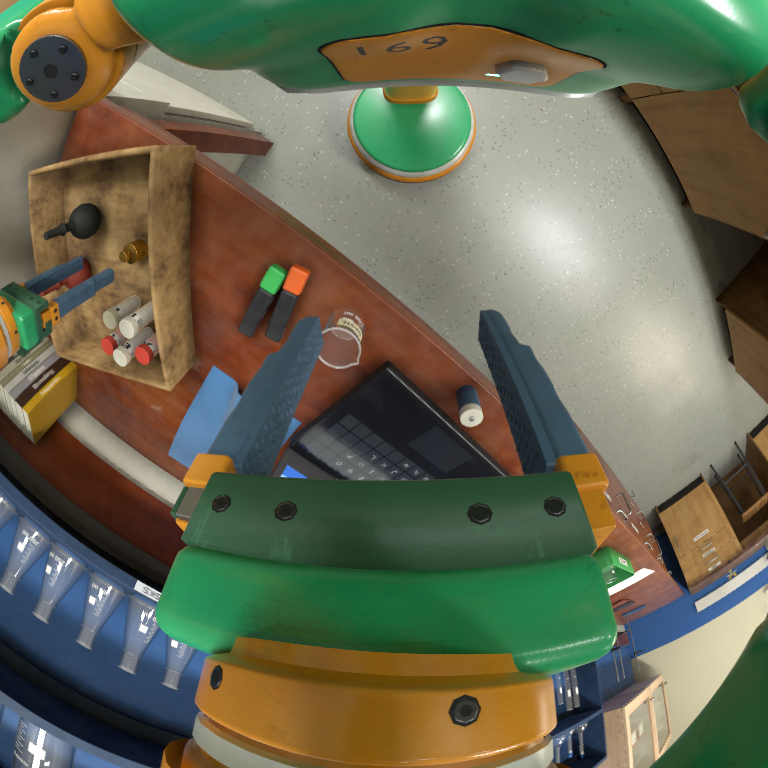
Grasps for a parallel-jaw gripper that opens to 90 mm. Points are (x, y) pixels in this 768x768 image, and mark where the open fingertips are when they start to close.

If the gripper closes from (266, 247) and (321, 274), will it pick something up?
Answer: No

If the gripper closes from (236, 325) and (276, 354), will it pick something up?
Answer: No

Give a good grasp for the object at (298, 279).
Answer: [[251, 288], [300, 315]]

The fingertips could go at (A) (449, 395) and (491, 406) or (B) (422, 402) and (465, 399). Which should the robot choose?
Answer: A

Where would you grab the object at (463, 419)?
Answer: [[450, 409], [486, 401]]

